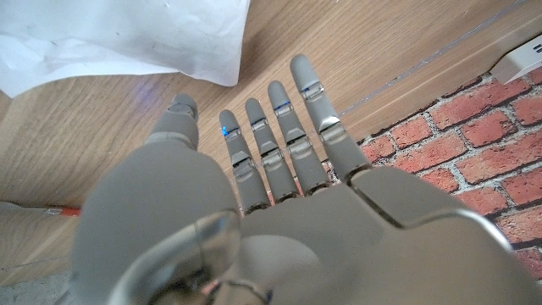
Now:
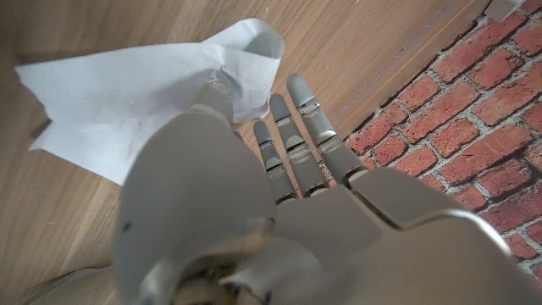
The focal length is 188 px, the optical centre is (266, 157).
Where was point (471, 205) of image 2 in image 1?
hidden
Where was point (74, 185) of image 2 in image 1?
out of view
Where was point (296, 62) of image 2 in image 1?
[265, 45]
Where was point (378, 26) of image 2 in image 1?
[366, 41]
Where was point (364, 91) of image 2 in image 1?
[351, 110]
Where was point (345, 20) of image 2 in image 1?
[324, 17]
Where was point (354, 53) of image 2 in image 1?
[337, 62]
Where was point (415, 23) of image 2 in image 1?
[410, 53]
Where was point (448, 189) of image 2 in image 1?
hidden
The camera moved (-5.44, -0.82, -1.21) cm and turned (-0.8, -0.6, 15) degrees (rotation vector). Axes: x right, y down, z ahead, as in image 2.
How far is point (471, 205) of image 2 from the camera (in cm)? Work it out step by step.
In image 1: hidden, so can't triangulate
Depth ~ 48.6 cm
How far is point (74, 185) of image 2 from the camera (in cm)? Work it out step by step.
In image 1: out of view, so can't triangulate
Depth ~ 13.9 cm
